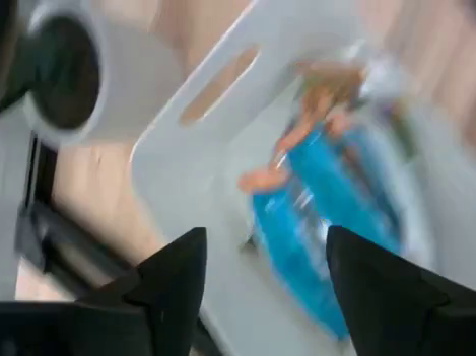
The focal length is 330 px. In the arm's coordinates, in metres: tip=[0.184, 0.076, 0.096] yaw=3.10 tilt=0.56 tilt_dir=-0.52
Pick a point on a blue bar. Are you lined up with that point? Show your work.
Blue bar: at (321, 209)
Spot straight below the gripper: (326, 209)
Error right in the picture ~ -0.003 m
Error up in the picture ~ 0.000 m
Picture right, in the arm's axes = (cos(yaw), sin(yaw)) = (cos(3.10), sin(3.10)) = (-0.999, 0.042)
Picture up, in the arm's axes = (-sin(yaw), cos(yaw)) = (-0.042, -0.999)
Move = error right * picture right + error up * picture up = -0.003 * (-0.999, 0.042) + 0.000 * (-0.042, -0.999) = (0.003, 0.000) m
Target = tip + move = (0.184, 0.076) + (0.003, 0.000) = (0.187, 0.076) m
Distance to move = sqrt(0.003**2 + 0.000**2) = 0.003 m
Lined up (within 0.02 m)? 0.003 < 0.02, so yes
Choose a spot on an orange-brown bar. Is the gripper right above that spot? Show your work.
Orange-brown bar: at (312, 112)
Spot straight below the gripper: (326, 209)
Error right in the picture ~ -0.011 m
Error up in the picture ~ 0.052 m
Picture right, in the arm's axes = (cos(yaw), sin(yaw)) = (cos(3.10), sin(3.10)) = (-0.999, 0.042)
Picture up, in the arm's axes = (-sin(yaw), cos(yaw)) = (-0.042, -0.999)
Move = error right * picture right + error up * picture up = -0.011 * (-0.999, 0.042) + 0.052 * (-0.042, -0.999) = (0.009, -0.052) m
Target = tip + move = (0.184, 0.076) + (0.009, -0.052) = (0.193, 0.024) m
Distance to move = sqrt(0.009**2 + (-0.052)**2) = 0.053 m
Lined up (within 0.02 m)? 0.053 >= 0.02, so no
